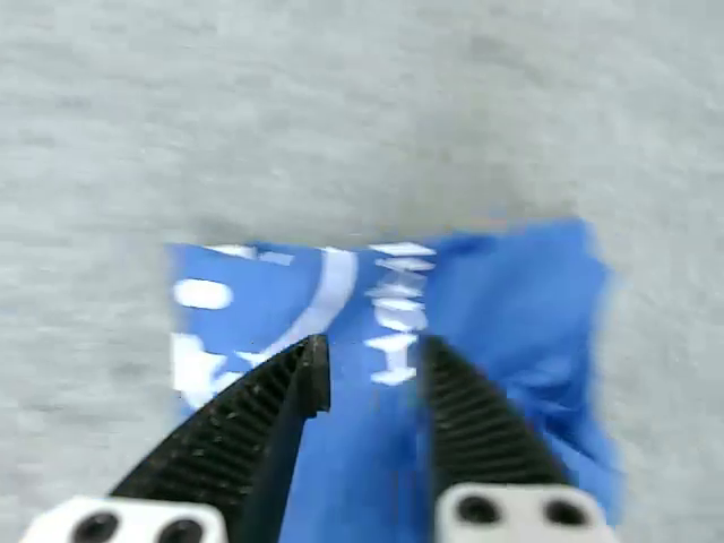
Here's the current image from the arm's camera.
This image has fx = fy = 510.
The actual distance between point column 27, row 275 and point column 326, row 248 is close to 117 millimeters.
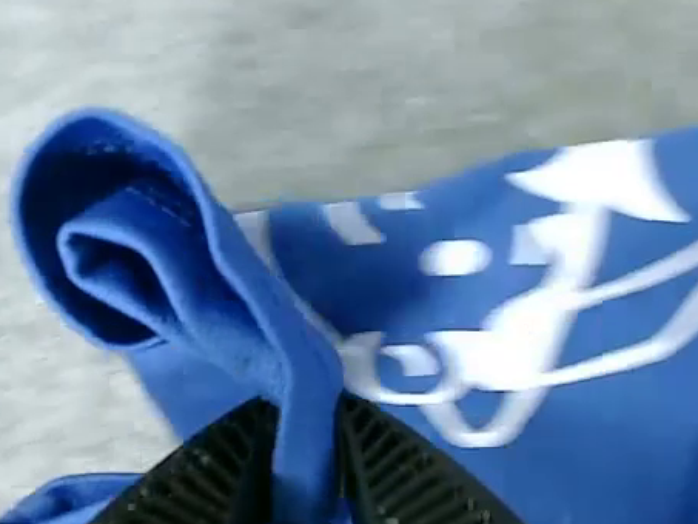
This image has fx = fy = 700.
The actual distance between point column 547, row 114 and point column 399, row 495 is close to 107 millimeters.
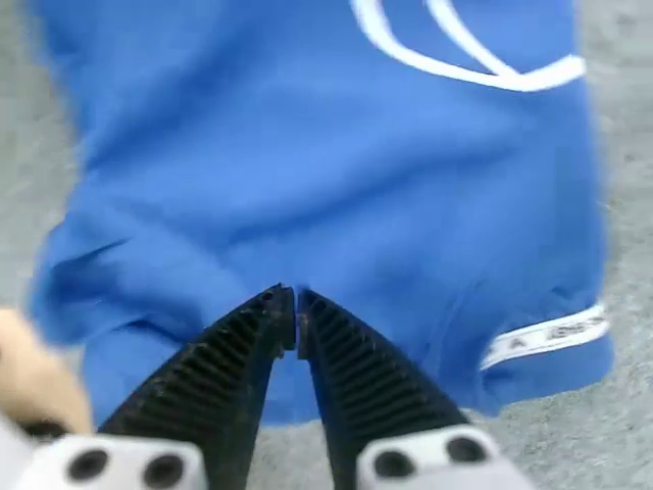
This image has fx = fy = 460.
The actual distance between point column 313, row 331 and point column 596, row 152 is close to 130 millimeters.
